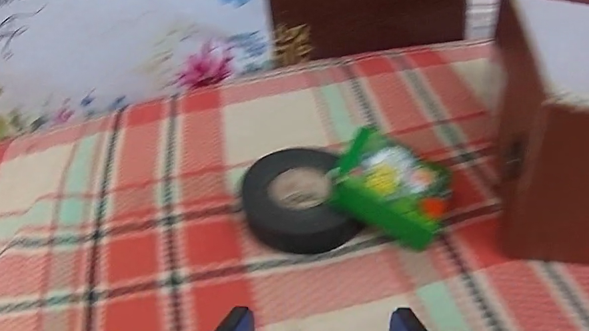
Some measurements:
1. Not the length, the width: how wide is the green packet at (384, 184)? [inches]
2.6 inches
2. Estimate the true distance between the green packet at (384, 184) and the checked cloth at (106, 235). [inches]
6.7 inches
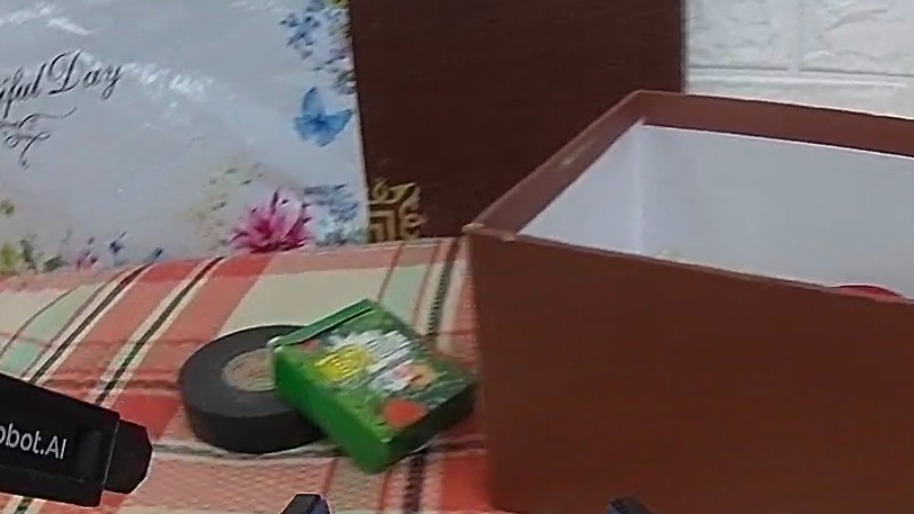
3. Not the length, the width: how wide is the green box at (358, 372)? [inches]
2.7 inches
4. Estimate the true distance between the green box at (358, 372) and the floral cover at (114, 78). [inches]
12.2 inches
